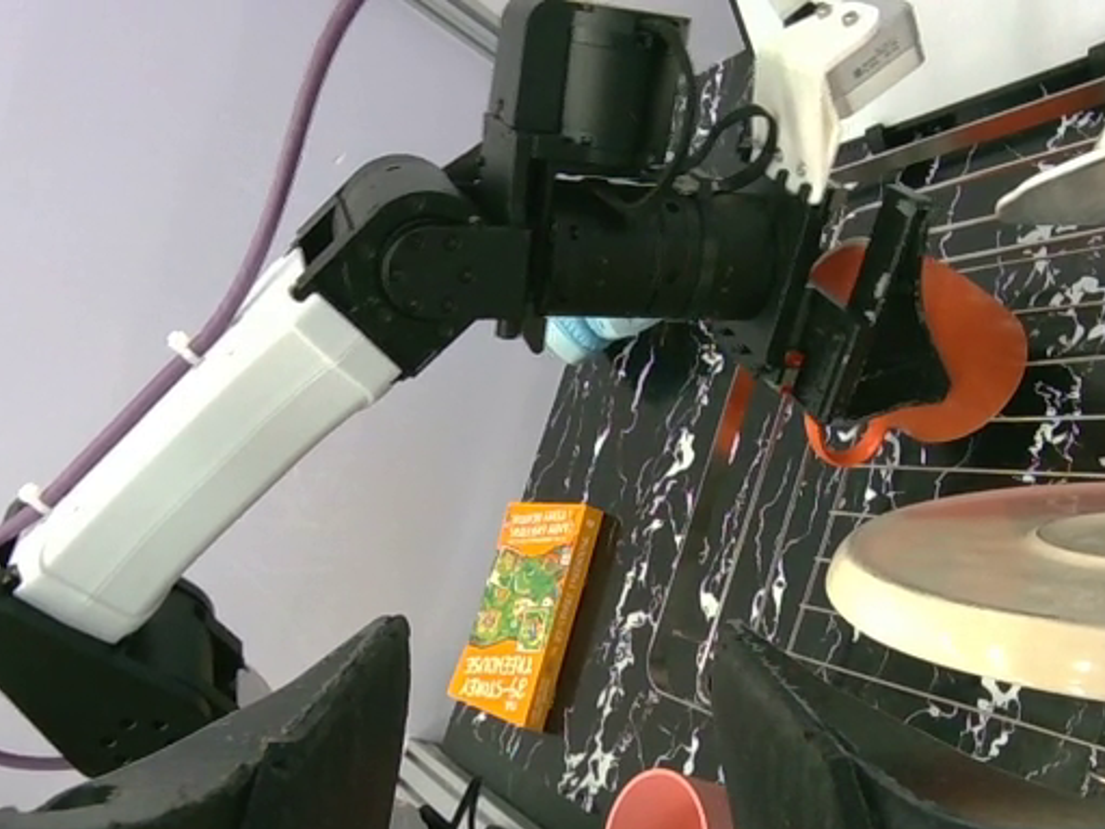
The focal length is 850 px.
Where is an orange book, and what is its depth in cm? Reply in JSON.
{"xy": [517, 643], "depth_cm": 75.5}
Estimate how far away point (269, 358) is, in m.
0.325
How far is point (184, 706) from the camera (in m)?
0.385
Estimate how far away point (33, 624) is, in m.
0.355
